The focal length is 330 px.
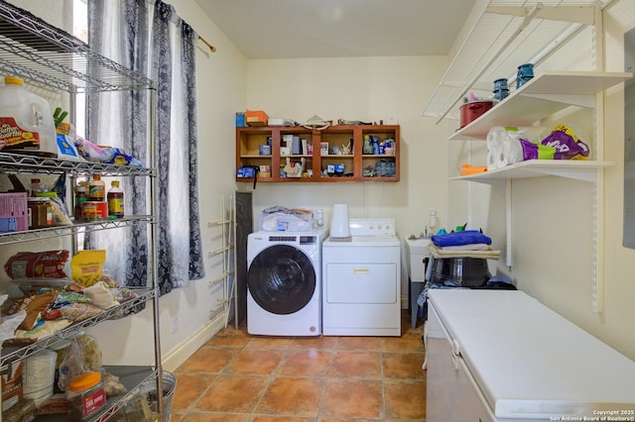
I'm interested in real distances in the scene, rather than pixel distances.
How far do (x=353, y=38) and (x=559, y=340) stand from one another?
2.81 m

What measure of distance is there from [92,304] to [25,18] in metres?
0.88

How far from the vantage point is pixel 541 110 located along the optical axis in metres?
1.37

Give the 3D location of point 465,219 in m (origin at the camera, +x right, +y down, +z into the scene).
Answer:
(1.25, 0.07, 2.75)

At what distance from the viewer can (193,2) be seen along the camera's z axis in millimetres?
2445

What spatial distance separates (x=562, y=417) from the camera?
72cm

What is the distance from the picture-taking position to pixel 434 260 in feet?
6.63

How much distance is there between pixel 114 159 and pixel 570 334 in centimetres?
172

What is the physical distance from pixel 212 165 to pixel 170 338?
1397 mm

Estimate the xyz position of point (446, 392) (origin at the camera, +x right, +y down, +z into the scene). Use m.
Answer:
(0.45, 0.63, 1.13)

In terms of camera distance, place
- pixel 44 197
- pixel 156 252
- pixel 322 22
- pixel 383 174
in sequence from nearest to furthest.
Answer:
pixel 44 197 < pixel 156 252 < pixel 322 22 < pixel 383 174

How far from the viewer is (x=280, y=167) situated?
3.22 metres

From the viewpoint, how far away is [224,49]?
117 inches

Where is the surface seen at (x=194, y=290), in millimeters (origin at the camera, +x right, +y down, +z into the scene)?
(-943, 614, 2508)

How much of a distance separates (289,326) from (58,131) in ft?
7.11

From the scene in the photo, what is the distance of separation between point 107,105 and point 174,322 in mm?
1455

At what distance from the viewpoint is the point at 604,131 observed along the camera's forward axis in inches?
44.3

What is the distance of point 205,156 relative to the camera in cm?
270

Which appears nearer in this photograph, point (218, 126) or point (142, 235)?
point (142, 235)

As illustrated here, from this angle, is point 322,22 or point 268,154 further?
point 268,154

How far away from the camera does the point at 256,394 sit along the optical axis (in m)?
1.98

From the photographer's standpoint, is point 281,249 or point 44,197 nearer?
point 44,197

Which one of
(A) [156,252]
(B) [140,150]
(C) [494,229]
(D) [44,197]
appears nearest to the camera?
(D) [44,197]
